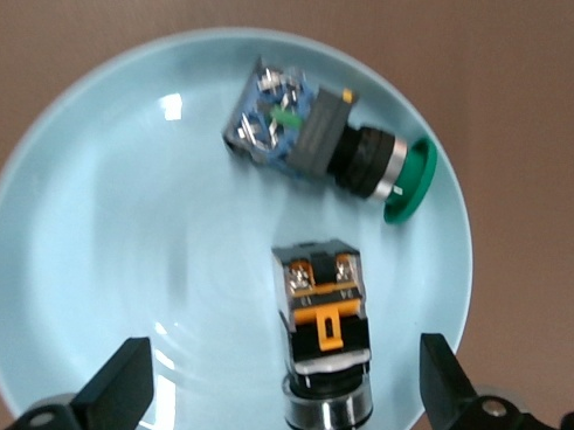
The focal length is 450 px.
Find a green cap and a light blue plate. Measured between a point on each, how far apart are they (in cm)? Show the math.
Green cap: at (415, 177), depth ≈ 17.7 cm
Light blue plate: at (128, 227), depth ≈ 17.8 cm
Difference across the image ≈ 11.5 cm
Depth difference = 17.8 - 17.7 = 0.1 cm
Straight-line distance = sqrt(difference across the image^2 + depth difference^2) = sqrt(11.5^2 + 0.1^2) = 11.5 cm
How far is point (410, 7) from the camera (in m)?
0.206
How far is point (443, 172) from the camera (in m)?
0.188
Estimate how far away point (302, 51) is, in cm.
17.9
